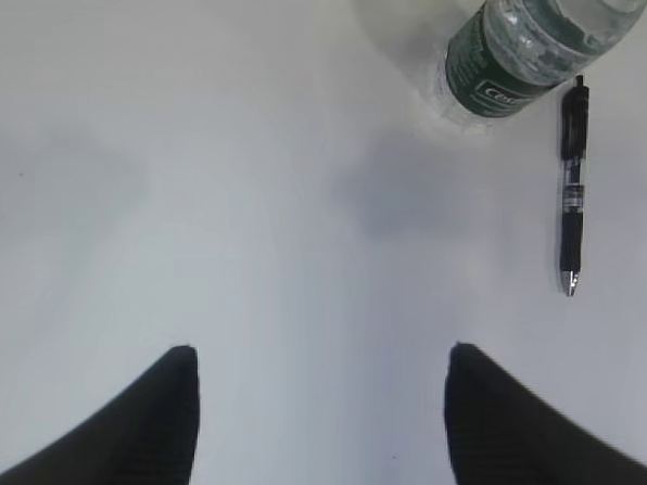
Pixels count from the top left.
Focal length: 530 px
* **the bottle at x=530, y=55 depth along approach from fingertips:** 7 inches
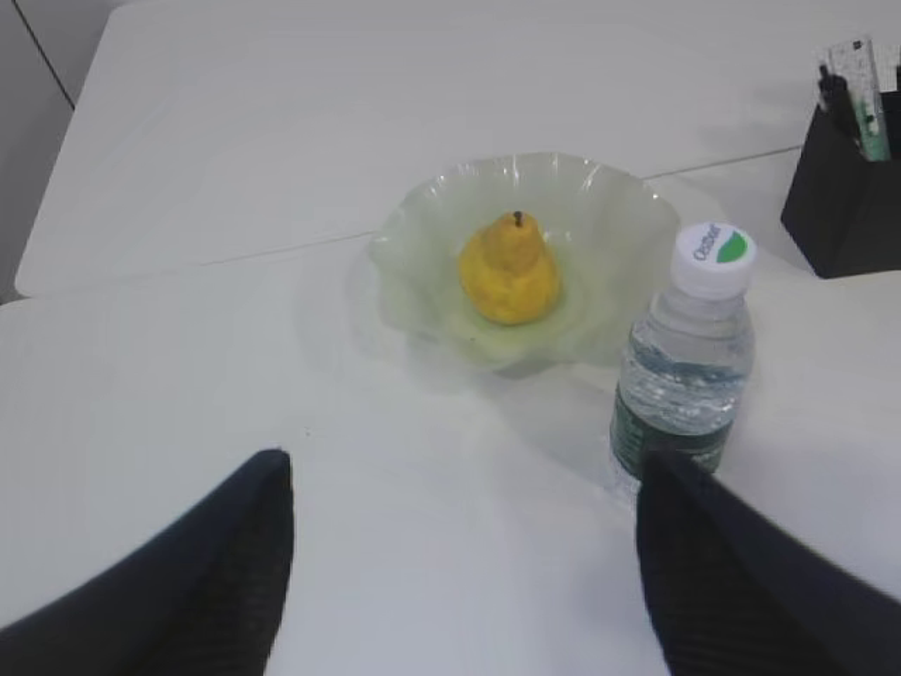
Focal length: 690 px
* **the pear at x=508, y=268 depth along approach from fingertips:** 13 inches
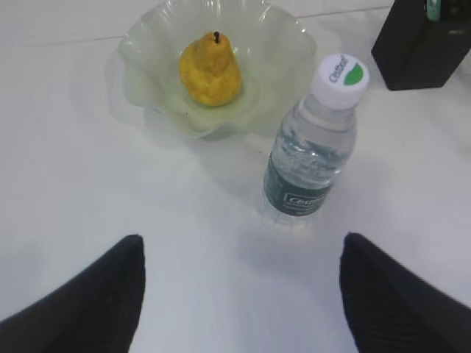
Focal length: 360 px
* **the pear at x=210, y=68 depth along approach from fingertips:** 11 inches
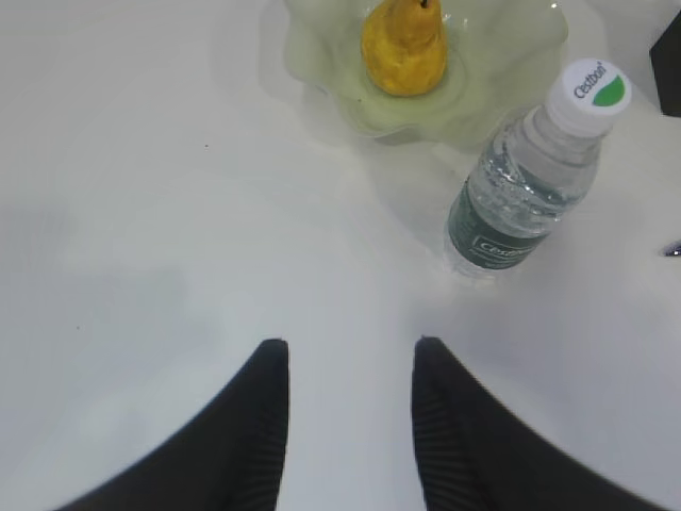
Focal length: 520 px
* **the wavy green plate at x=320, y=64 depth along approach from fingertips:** 13 inches
